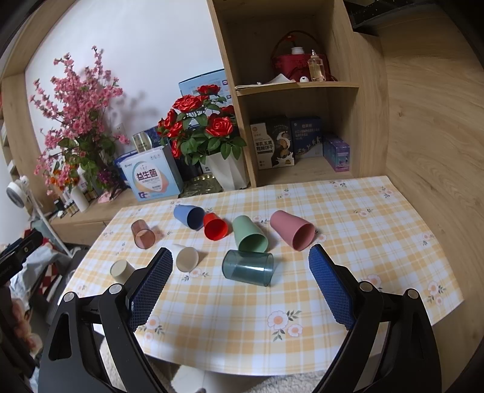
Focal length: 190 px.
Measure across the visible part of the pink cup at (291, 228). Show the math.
True span ≈ 6.4 cm
Edge pixels: (282, 238), (302, 218)
Span in pixels = sqrt((302 - 282)^2 + (238 - 218)^2) = 28 px
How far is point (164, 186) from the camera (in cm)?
83.3
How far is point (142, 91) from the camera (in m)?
0.835
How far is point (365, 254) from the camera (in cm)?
34.8
